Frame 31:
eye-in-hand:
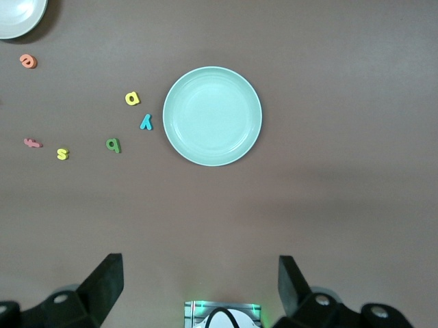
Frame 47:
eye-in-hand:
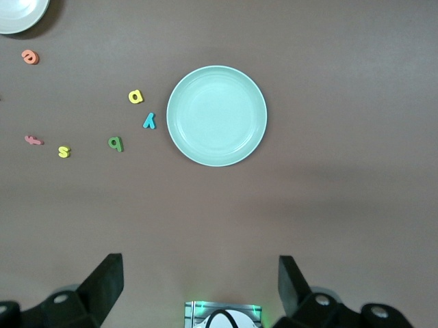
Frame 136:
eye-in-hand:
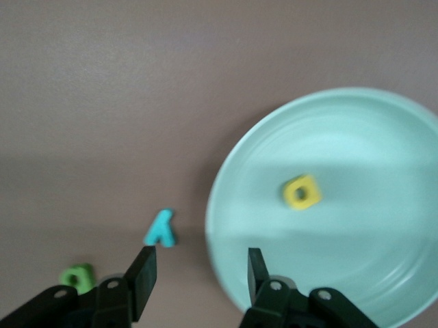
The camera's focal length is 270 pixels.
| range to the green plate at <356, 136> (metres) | 0.21 |
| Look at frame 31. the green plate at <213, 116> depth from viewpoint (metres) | 0.55 |
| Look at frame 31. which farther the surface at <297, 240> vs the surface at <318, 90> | surface at <297, 240> |
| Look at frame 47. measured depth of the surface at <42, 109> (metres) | 0.55 |
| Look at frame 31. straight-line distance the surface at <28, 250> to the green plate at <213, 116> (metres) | 0.56 |
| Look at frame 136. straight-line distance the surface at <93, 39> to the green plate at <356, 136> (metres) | 0.22 |
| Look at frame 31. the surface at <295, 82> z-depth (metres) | 0.54 |
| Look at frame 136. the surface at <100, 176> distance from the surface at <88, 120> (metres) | 0.05 |
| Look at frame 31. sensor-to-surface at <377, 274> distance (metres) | 0.64 |
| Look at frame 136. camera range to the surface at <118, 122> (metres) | 0.21 |
